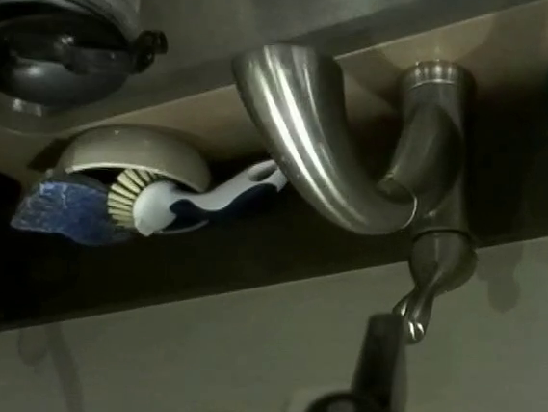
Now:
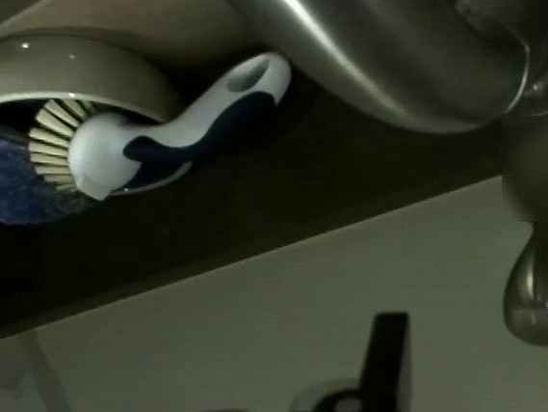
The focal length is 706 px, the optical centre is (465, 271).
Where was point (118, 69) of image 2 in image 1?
[176, 154]
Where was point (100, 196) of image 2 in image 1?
[147, 233]
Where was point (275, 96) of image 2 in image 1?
[278, 187]
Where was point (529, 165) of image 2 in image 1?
[420, 255]
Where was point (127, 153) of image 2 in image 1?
[172, 209]
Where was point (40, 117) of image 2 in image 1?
[121, 177]
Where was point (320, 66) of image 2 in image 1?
[317, 205]
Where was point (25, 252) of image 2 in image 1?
[68, 264]
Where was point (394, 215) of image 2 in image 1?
[343, 275]
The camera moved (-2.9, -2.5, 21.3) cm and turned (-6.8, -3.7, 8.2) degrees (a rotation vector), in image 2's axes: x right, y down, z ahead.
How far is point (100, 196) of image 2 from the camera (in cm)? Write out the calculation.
In image 1: (147, 233)
Lens distortion: small
Without the rotation = (147, 233) rotated by (6.8, 3.7, -8.2) degrees = (190, 193)
Parallax in x = 190 - 100 = 90 px
Pixels from centre = 190 - 465 = -275 px
Depth = (focal length × move right - pixels from centre × move ahead) / parallax = (706 × (-2.9) - (-275) × 21.3) / 90 = (-2047.4 - (-5857.5)) / 90 = 3810.1 / 90 = 42.3 cm
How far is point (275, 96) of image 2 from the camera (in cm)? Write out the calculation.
In image 1: (278, 187)
Lens distortion: small
Without the rotation = (278, 187) rotated by (6.8, 3.7, -8.2) degrees = (307, 127)
Parallax in x = 307 - 275 = 32 px
Pixels from centre = 307 - 465 = -158 px
Depth = (focal length × move right - pixels from centre × move ahead) / parallax = (706 × (-2.9) - (-158) × 21.3) / 32 = (-2047.4 - (-3365.4)) / 32 = 1318 / 32 = 41.2 cm
